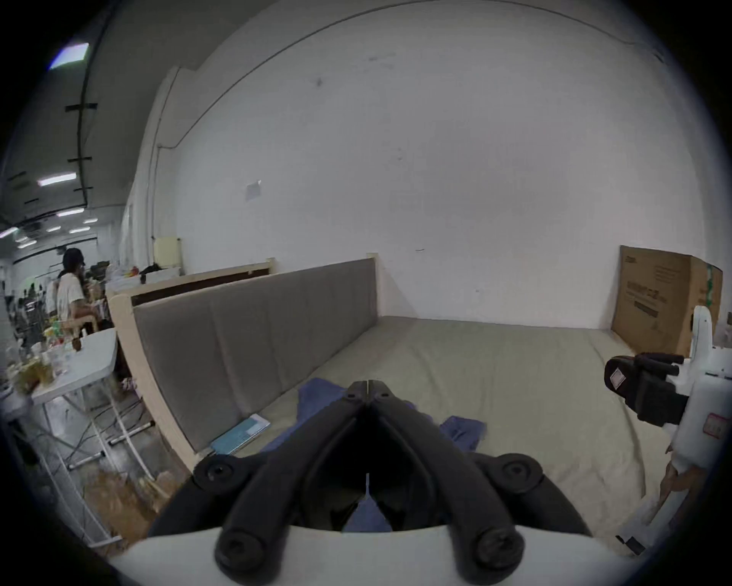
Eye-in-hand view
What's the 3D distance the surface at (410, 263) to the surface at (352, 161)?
My estimate is 72.9 cm.
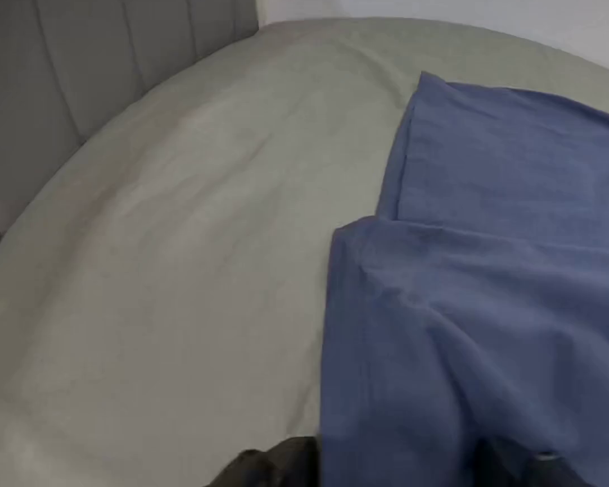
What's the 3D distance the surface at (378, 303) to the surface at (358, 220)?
My estimate is 4.6 cm.
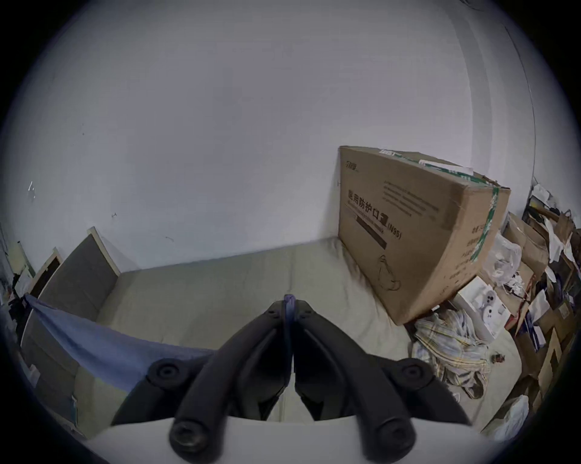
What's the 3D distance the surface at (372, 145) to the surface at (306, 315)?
My estimate is 86.5 cm.
